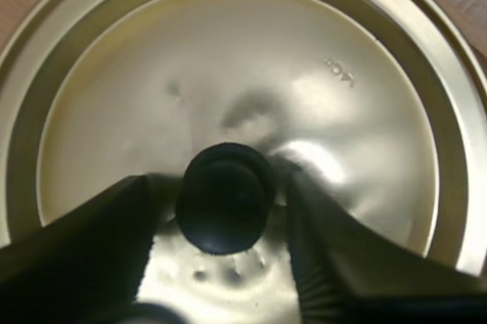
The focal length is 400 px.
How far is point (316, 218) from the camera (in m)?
0.091
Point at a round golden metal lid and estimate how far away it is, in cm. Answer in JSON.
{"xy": [268, 36], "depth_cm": 12.7}
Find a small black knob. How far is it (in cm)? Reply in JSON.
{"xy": [224, 201], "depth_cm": 10.8}
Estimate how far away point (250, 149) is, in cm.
12.7
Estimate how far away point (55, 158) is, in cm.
13.1
